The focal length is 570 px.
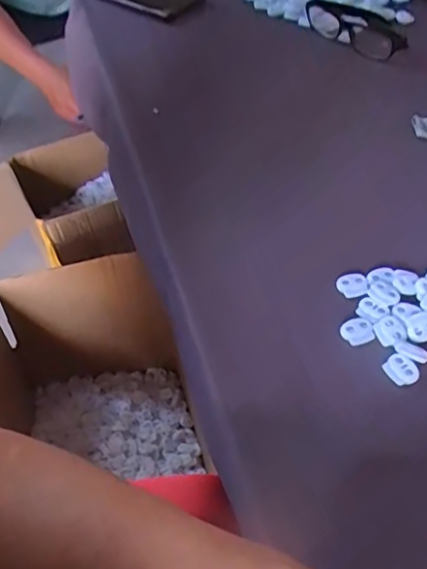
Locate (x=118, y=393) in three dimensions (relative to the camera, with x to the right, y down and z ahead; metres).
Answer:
(-0.150, 0.172, 0.890)

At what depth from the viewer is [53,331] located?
32.64 inches

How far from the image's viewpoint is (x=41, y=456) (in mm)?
276

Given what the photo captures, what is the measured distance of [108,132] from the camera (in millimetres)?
649

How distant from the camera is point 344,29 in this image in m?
0.666

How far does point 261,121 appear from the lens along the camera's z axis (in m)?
0.709

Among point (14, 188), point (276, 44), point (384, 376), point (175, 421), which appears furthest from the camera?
point (14, 188)

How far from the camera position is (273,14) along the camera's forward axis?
2.413 ft

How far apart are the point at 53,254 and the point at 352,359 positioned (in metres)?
0.747

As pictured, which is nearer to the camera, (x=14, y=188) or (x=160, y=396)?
(x=160, y=396)

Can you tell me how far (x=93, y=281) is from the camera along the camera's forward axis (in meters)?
0.791

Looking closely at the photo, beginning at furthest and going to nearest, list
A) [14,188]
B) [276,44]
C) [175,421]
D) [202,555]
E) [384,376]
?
1. [14,188]
2. [175,421]
3. [276,44]
4. [384,376]
5. [202,555]

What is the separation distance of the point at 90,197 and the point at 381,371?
91.8 cm

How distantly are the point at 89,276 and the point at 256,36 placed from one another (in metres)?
0.385

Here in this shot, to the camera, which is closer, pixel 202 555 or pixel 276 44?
pixel 202 555

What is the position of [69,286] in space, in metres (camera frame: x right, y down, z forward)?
(-0.197, 0.004, 0.786)

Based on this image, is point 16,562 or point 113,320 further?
point 113,320

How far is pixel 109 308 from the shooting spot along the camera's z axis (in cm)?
83.4

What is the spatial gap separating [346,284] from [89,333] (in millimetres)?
528

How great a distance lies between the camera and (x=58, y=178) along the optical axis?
1.147m

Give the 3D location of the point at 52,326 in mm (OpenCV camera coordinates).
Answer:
(-232, 62, 824)

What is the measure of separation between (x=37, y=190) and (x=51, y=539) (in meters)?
1.002

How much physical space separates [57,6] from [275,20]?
3.008ft
